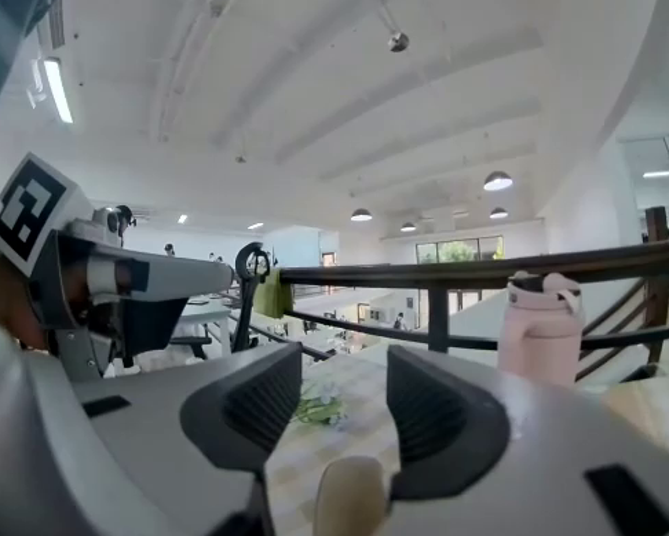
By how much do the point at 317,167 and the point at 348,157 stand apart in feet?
3.01

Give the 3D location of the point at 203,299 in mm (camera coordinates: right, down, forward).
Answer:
(-1147, 296, 1659)

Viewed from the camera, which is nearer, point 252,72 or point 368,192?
point 252,72

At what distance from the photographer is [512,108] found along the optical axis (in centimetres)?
234.1

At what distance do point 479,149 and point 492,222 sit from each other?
2.60 m

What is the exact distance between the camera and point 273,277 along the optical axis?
113.8 cm

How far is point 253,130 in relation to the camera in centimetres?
336.2

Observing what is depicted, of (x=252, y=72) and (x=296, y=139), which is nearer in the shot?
(x=252, y=72)

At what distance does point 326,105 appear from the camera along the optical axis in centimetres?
287.8

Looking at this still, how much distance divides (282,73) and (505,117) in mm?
3937

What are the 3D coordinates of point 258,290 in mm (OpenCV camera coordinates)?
(-465, 139, 1233)

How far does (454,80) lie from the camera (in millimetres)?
2082

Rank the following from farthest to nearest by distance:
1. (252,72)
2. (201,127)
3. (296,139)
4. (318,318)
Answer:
(296,139)
(201,127)
(252,72)
(318,318)

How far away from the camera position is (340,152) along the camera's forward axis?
4.35 meters

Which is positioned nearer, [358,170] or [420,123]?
[420,123]

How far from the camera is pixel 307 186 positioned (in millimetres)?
5330

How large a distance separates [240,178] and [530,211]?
7903mm

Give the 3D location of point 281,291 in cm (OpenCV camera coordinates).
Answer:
(-29.6, 13.3, 114.7)

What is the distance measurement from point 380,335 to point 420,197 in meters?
6.47

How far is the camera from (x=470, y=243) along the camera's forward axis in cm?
584.0

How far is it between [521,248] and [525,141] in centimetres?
324.8

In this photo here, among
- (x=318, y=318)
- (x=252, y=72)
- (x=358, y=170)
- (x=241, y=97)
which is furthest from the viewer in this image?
(x=358, y=170)

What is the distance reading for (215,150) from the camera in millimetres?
3644
